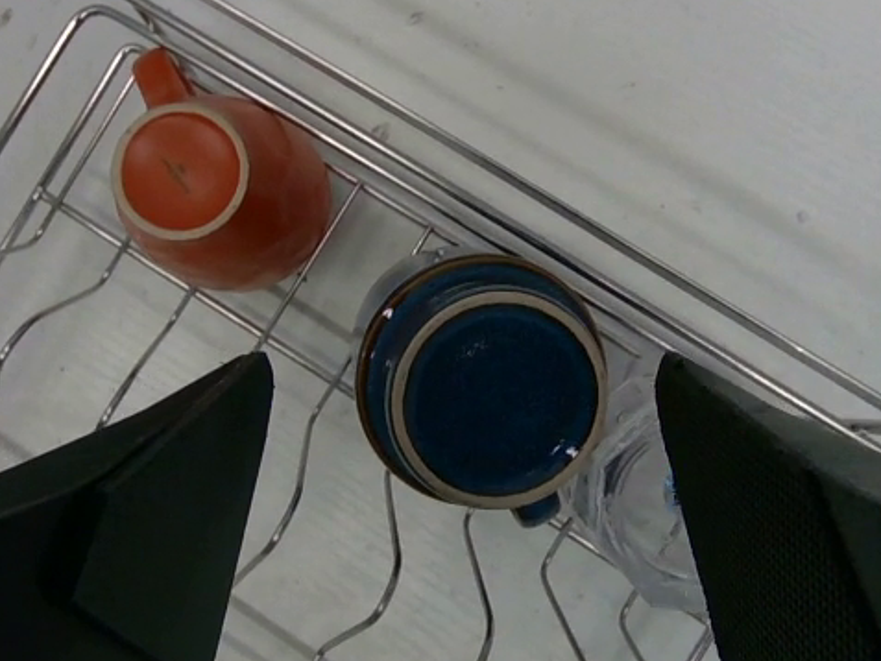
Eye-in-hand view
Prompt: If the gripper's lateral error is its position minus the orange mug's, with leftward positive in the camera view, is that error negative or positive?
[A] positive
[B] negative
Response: B

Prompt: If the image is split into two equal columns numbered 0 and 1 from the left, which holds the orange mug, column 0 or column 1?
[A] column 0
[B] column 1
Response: A

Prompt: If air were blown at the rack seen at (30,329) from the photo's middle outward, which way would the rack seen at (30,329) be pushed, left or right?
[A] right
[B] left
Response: B

